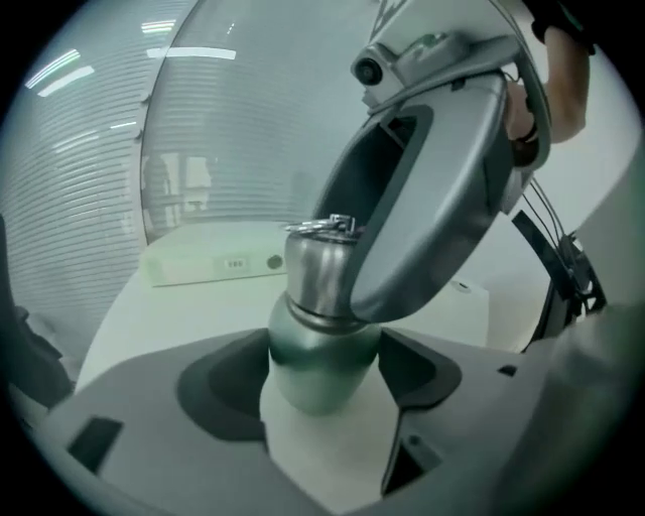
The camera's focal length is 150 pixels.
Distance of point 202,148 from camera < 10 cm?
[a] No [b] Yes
a
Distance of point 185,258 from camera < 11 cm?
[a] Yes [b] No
b
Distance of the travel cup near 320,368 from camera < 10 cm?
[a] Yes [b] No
a
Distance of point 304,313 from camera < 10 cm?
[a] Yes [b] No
a
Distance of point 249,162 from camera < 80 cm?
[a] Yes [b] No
a
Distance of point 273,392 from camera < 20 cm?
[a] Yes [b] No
a
